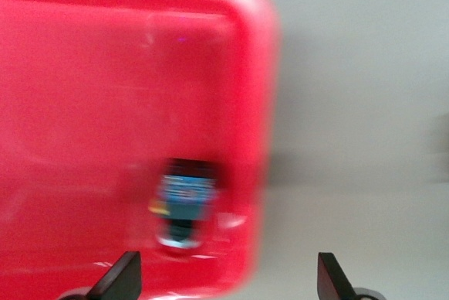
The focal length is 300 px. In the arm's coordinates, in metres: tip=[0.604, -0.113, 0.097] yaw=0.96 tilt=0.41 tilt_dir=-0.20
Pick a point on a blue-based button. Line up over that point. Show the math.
Blue-based button: at (186, 204)
Spot straight below the gripper: (216, 168)
Offset right in the image ~ -0.025 m
Offset up in the image ~ -0.011 m
Image right, in the arm's axes = (cos(yaw), sin(yaw)) = (cos(0.96), sin(0.96)) = (0.574, 0.819)
Image up, in the arm's axes = (-sin(yaw), cos(yaw)) = (-0.819, 0.574)
Move = offset right * image right + offset up * image up = -0.025 * (0.574, 0.819) + (-0.011) * (-0.819, 0.574) = (-0.005, -0.027) m
Goal = tip + move = (0.604, -0.113) + (-0.005, -0.027) = (0.599, -0.140) m
Length of the move = sqrt((-0.005)**2 + (-0.027)**2) = 0.027 m
Lined up already (within 0.02 m)? 0.027 >= 0.02, so no
